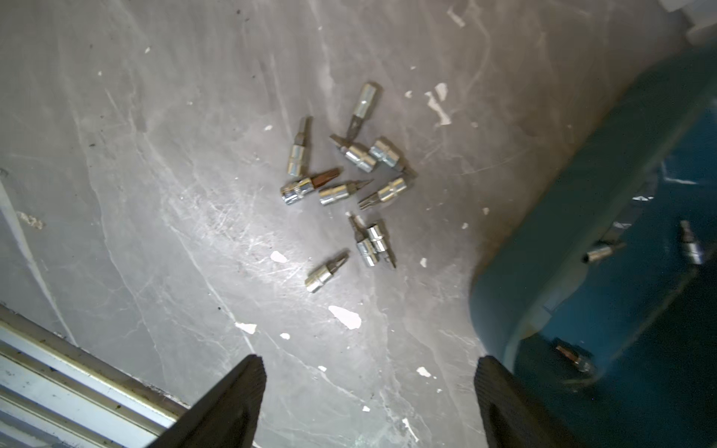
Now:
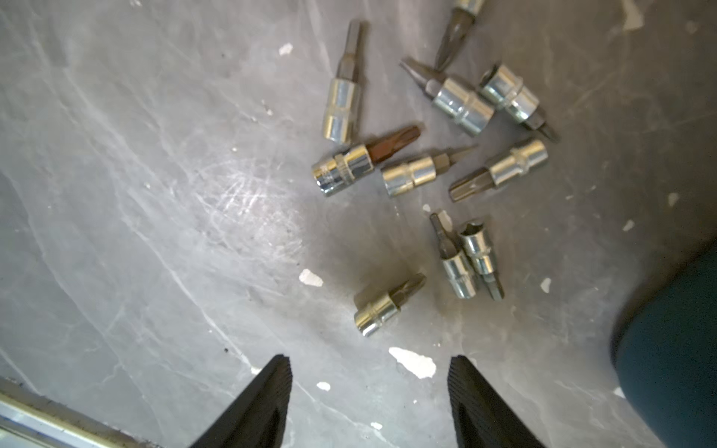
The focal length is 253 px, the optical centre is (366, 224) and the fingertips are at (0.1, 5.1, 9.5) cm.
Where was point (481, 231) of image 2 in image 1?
[376, 226]
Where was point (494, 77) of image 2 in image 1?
[374, 145]
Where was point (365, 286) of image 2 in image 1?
[312, 262]
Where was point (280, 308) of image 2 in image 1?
[257, 278]
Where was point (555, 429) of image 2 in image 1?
[446, 369]
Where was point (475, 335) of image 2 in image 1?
[384, 296]
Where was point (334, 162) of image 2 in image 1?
[292, 186]
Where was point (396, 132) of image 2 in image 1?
[327, 171]
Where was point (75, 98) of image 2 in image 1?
[146, 148]
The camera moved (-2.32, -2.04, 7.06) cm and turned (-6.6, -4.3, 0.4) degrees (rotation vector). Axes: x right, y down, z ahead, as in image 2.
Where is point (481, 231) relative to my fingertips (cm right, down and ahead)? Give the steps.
Same point in image 1: (376, 226)
Lens distortion: small
Corrected for the turn = (376, 226) rotated by (6.6, 4.3, -0.4) degrees = (395, 197)
Parallax in x = 395 − 481 = -86 px
Pixels from centre = 395 − 366 = 29 px
Depth = (focal length × move right − pixels from centre × move ahead) / parallax = (253 × (-2.32) − 29 × 7.06) / (-86) = (-586.96 − 204.74) / (-86) = -791.7 / (-86) = 9.2 cm
Right of the camera = (x − centre x) × depth / focal length = (481 − 366) × 9.2 / 253 = 4.2 cm
Down from the camera = (y − centre y) × depth / focal length = (231 − 224) × 9.2 / 253 = 0.3 cm
From the fingertips = (right, down, depth) − fingertips = (4.2, 0.3, 9.2) − (0.1, 5.1, 9.5) = (4.1, -4.8, -0.3) cm
If I closed now, would that point be between the fingertips? no
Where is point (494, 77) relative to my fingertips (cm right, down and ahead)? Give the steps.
Same point in image 1: (374, 145)
Lens distortion: small
Corrected for the turn = (374, 145) rotated by (6.6, 4.3, -0.4) degrees = (393, 111)
Parallax in x = 393 − 494 = -101 px
Pixels from centre = 393 − 366 = 27 px
Depth = (focal length × move right − pixels from centre × move ahead) / parallax = (253 × (-2.32) − 27 × 7.06) / (-101) = (-586.96 − 190.62) / (-101) = -777.58 / (-101) = 7.7 cm
Right of the camera ≈ 3.9 cm
Down from the camera ≈ -4.2 cm
From the fingertips = (right, down, depth) − fingertips = (3.9, -4.2, 7.7) − (0.1, 5.1, 9.5) = (3.8, -9.3, -1.8) cm
If I closed now, would that point be between the fingertips? no
